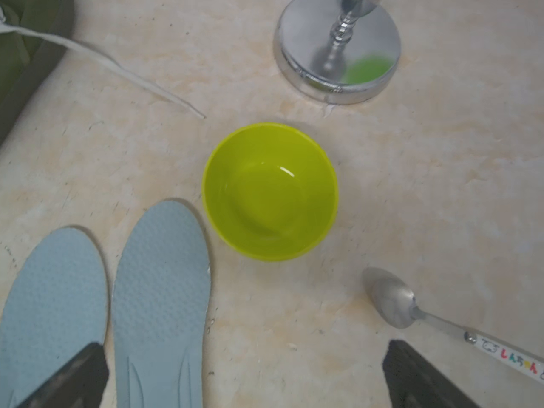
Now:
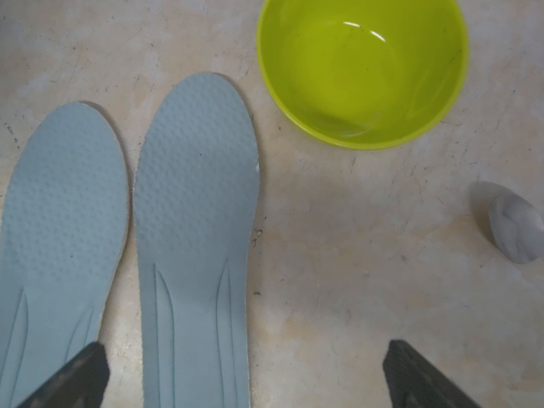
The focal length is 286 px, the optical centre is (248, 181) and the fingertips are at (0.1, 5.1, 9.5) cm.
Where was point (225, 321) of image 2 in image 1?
[186, 400]
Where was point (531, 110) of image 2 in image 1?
[398, 214]
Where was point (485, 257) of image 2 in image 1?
[379, 325]
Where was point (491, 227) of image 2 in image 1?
[377, 303]
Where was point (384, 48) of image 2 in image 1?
[293, 180]
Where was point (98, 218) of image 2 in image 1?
[82, 322]
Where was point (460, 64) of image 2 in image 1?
[334, 199]
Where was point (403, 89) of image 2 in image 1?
[307, 209]
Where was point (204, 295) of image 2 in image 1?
[168, 379]
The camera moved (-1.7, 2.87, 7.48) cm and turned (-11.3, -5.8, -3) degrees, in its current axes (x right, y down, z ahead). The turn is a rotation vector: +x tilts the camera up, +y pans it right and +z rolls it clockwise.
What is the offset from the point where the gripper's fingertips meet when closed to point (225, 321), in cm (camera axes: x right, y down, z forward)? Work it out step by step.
Match in image 1: (186, 400)
Lens distortion: small
Corrected for the turn = (186, 400) rotated by (11.3, 5.8, 3) degrees = (213, 316)
Parallax in x = 213 − 225 = -12 px
Pixels from centre = 213 − 248 = -35 px
Depth = (focal length × move right − pixels from centre × move ahead) / parallax = (286 × (-1.7) − (-35) × 7.48) / (-12) = (-486.2 − (-261.8)) / (-12) = -224.4 / (-12) = 18.7 cm
Right of the camera ≈ -1.5 cm
Down from the camera ≈ 8.5 cm
Offset = (right, down, depth) − fingertips = (-1.5, 8.5, 18.7) − (0.1, 5.1, 9.5) = (-1.6, 3.4, 9.2) cm
Would closing now pinch that exact spot? no
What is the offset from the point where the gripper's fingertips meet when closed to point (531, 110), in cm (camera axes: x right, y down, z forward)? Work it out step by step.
Match in image 1: (398, 214)
Lens distortion: small
Corrected for the turn = (398, 214) rotated by (11.3, 5.8, 3) degrees = (435, 167)
Parallax in x = 435 − 531 = -96 px
Pixels from centre = 435 − 248 = 187 px
Depth = (focal length × move right − pixels from centre × move ahead) / parallax = (286 × (-1.7) − 187 × 7.48) / (-96) = (-486.2 − 1398.76) / (-96) = -1884.96 / (-96) = 19.6 cm
Right of the camera ≈ 19.4 cm
Down from the camera ≈ -4.6 cm
Offset = (right, down, depth) − fingertips = (19.4, -4.6, 19.6) − (0.1, 5.1, 9.5) = (19.3, -9.7, 10.1) cm
Would closing now pinch that exact spot? no
